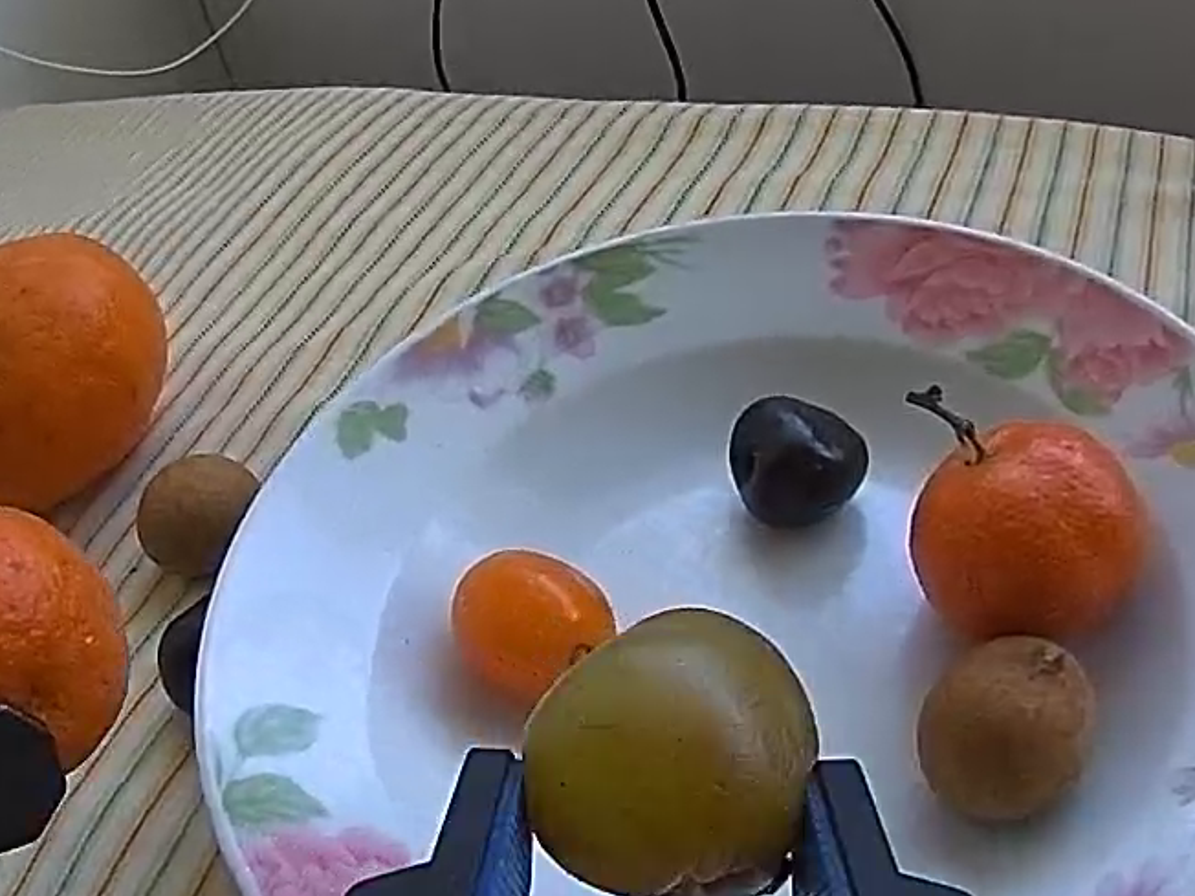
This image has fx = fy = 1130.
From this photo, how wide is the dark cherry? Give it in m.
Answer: 0.025m
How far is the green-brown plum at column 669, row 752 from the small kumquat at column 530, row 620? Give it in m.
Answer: 0.071m
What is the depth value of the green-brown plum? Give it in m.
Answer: 0.107m
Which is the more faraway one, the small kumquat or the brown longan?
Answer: The small kumquat
